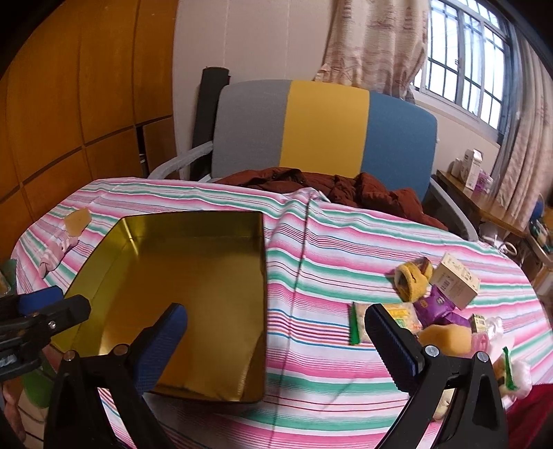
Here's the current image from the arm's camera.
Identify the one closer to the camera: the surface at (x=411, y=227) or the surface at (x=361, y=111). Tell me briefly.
The surface at (x=411, y=227) is closer to the camera.

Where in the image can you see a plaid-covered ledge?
I can't see the plaid-covered ledge here.

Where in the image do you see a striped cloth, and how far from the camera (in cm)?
(x=328, y=249), 34.3 cm

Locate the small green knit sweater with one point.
I don't see a small green knit sweater.

